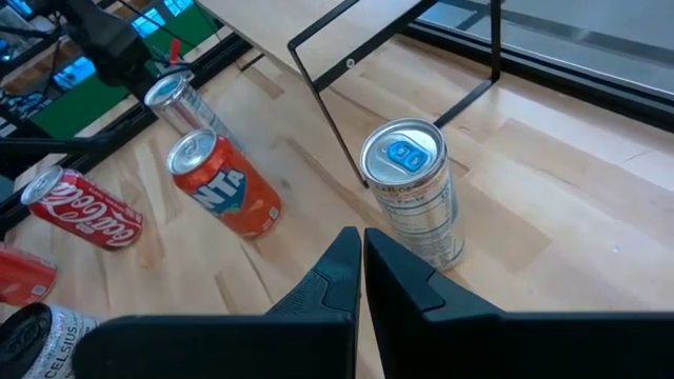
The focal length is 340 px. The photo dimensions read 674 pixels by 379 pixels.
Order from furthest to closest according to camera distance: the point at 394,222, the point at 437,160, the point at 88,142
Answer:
the point at 88,142 → the point at 394,222 → the point at 437,160

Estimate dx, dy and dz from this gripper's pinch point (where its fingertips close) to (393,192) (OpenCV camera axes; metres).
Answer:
(0.023, -0.015, 0.089)

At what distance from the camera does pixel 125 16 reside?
4.523 feet

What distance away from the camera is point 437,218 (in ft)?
0.722

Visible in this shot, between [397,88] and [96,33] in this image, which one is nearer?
[397,88]

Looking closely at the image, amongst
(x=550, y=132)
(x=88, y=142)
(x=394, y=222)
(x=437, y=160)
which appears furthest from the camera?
(x=88, y=142)

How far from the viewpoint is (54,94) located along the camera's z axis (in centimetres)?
141.4

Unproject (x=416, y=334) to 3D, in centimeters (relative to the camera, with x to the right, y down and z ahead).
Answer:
(1.4, 2.6, 5.9)

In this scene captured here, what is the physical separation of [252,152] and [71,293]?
30.7cm

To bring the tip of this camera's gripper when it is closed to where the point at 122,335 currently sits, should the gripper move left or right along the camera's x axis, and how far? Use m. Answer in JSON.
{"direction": "left", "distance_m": 0.032}

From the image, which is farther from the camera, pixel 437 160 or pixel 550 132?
pixel 550 132

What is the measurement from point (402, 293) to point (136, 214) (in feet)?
1.663

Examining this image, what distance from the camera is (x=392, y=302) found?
7.3 centimetres

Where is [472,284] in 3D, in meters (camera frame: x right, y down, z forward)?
(0.111, 0.079, 0.276)

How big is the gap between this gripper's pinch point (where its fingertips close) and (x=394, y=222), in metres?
0.124

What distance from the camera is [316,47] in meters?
0.293

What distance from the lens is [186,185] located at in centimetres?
30.7

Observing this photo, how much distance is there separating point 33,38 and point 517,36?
6.891 ft

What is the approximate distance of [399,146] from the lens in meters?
0.208

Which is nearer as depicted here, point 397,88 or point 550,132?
point 550,132

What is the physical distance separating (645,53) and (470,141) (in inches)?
58.18

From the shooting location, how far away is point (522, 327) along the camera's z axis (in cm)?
3.5

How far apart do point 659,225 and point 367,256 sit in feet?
0.917

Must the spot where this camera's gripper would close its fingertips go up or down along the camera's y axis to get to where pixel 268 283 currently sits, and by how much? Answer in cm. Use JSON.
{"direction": "down", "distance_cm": 8.1}

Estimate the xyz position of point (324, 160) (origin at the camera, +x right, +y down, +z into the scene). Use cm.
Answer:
(-1.3, -3.2, 42.2)

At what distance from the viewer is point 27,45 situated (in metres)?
1.374

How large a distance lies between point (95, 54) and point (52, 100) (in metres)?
1.151
